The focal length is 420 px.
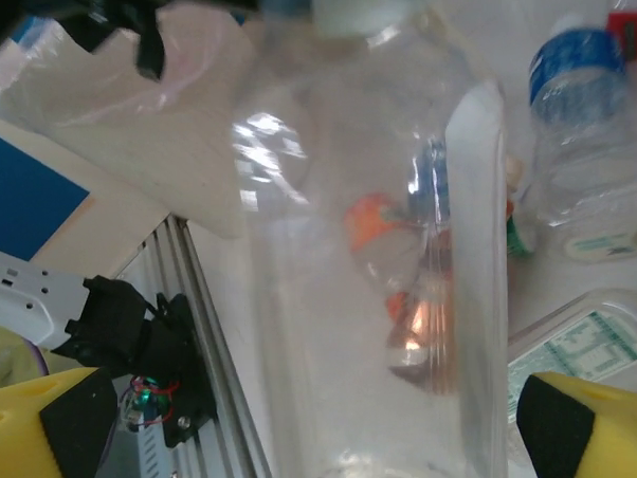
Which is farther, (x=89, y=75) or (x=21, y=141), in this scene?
(x=21, y=141)

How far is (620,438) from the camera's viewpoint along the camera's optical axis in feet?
0.212

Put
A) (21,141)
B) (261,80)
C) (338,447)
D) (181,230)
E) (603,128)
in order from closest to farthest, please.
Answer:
(603,128) < (338,447) < (261,80) < (21,141) < (181,230)

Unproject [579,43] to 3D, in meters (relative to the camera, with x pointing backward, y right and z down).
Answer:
(-0.309, 0.193, -0.144)

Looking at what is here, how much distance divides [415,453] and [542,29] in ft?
1.376

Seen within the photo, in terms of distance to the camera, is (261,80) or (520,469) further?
(261,80)

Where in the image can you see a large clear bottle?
(376, 305)

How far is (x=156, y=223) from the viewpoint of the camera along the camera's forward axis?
736 mm

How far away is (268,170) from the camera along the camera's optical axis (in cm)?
49.2

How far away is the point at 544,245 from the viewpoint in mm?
281

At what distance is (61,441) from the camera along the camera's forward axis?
7.6 cm

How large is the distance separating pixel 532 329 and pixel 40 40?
0.416 m

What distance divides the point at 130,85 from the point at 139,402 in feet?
1.155

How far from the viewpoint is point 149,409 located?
1.546 ft

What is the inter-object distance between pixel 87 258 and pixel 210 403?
1.408 feet

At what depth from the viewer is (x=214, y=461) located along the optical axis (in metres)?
0.392

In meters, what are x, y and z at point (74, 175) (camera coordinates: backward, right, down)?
(-0.631, -0.377, -0.099)

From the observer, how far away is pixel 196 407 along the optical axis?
1.425 feet
